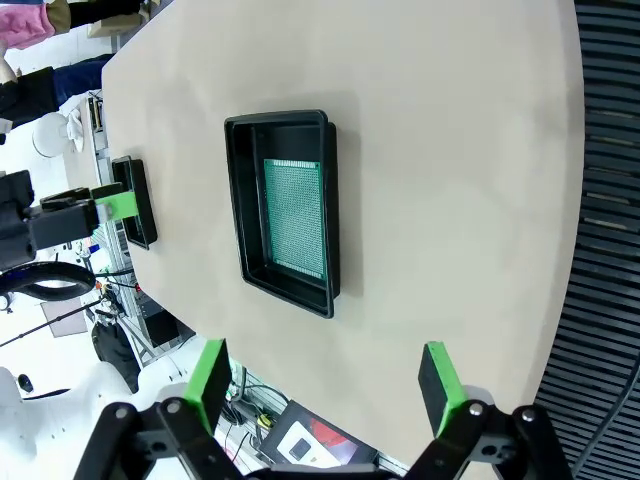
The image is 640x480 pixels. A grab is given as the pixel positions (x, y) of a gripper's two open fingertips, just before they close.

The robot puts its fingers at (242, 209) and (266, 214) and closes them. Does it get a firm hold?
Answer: Yes

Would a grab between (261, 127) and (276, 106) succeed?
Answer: No

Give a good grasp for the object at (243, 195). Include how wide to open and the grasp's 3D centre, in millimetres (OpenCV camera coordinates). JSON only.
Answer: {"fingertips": [[268, 100], [269, 133]], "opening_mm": 34, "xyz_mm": [-50, -131, 336]}

